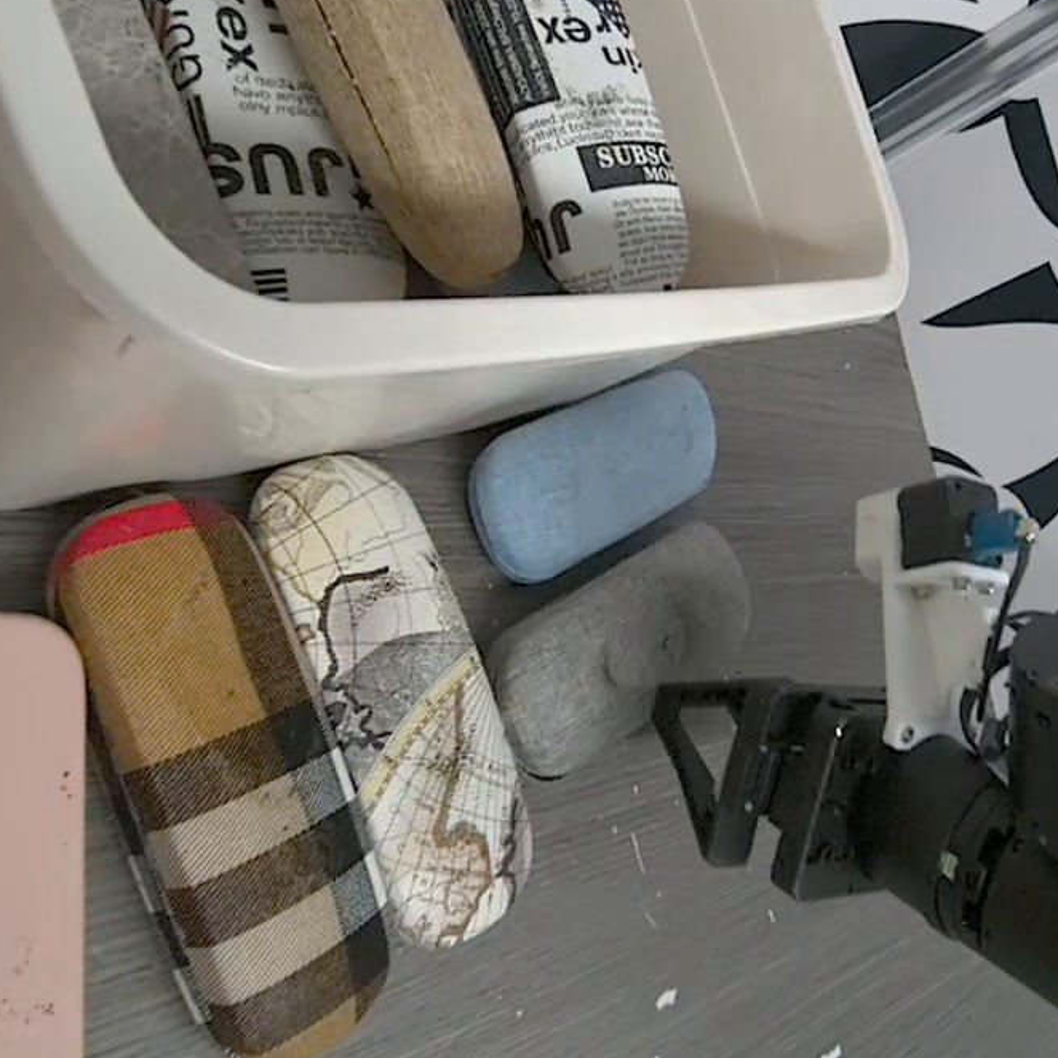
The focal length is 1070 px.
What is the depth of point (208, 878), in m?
0.29
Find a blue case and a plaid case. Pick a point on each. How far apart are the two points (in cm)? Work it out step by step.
Blue case: pixel (596, 467), depth ≈ 44.6 cm
Plaid case: pixel (234, 799), depth ≈ 29.6 cm
Gap across the image ≈ 12.9 cm
Depth gap = 44.6 − 29.6 = 15.0 cm
Distance = √(gap across the image² + depth gap²) = √(12.9² + 15.0²) = 19.8 cm
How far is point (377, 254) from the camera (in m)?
0.33
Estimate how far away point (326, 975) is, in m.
0.31
